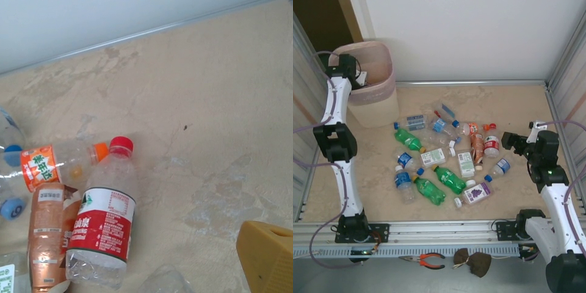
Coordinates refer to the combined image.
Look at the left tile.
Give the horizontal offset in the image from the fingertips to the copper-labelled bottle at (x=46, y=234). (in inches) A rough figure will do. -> left 3 inches
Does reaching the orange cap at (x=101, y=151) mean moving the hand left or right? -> left
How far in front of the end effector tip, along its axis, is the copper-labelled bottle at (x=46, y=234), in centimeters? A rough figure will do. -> 12 centimeters
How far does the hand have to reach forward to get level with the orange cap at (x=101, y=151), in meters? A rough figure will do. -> 0.22 meters
